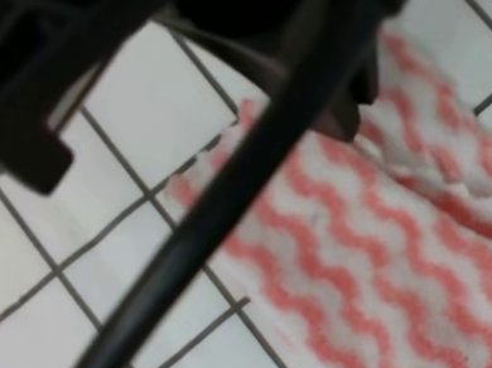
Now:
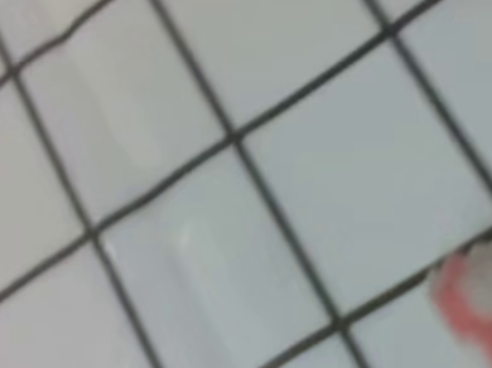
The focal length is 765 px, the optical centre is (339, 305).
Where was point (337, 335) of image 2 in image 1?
[150, 205]
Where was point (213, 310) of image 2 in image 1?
[67, 202]
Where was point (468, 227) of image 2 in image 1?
[219, 130]
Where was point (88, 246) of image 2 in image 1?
out of view
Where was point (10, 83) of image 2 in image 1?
out of view
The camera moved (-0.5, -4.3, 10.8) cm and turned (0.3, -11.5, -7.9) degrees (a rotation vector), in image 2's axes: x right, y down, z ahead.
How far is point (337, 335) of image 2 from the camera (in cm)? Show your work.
Same point in image 1: (150, 205)
Lens distortion: small
With the camera's turn undone = (150, 205) rotated by (-0.3, 11.5, 7.9) degrees = (322, 198)
Disparity in y = 198 − 335 = -137 px
Pixels from centre = 198 − 305 = -107 px
Depth = (focal length × move down − pixels from centre × move ahead) ÷ disparity = (765 × (-4.3) − (-107) × 10.8) ÷ (-137) = (-3289.5 − (-1155.6)) ÷ (-137) = -2133.9 ÷ (-137) = 15.6 cm
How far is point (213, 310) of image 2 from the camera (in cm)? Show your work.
Same point in image 1: (67, 202)
Lens distortion: small
With the camera's turn undone = (67, 202) rotated by (-0.3, 11.5, 7.9) degrees = (246, 186)
Disparity in y = 186 − 310 = -124 px
Pixels from centre = 186 − 305 = -119 px
Depth = (focal length × move down − pixels from centre × move ahead) ÷ disparity = (765 × (-4.3) − (-119) × 10.8) ÷ (-124) = (-3289.5 − (-1285.2)) ÷ (-124) = -2004.3 ÷ (-124) = 16.2 cm
